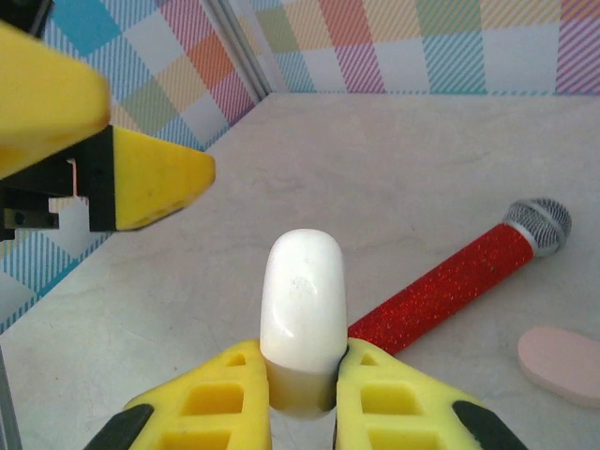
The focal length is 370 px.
how far away is the white charging case at (x=302, y=292) from the camera in this shot
Use m. Reply in plain English.

Estimated at 0.079 meters.

Who is nearer to the camera, the surface at (x=162, y=254) or the surface at (x=372, y=224)? Reply in plain English.

The nearer one is the surface at (x=372, y=224).

Which is farther out, the surface at (x=112, y=309) or the surface at (x=581, y=26)? Reply in plain English.

The surface at (x=112, y=309) is the farther one.

Range to the surface at (x=230, y=183) (m)? Reply in plain English.

Close to 0.638 meters.

camera to the surface at (x=474, y=160) distance pls
Use m. Reply in plain English.

It's 0.435 meters away.

What's the z-distance of the surface at (x=195, y=268) from the camera (m)? Reply in plain English.

0.513 meters, roughly.

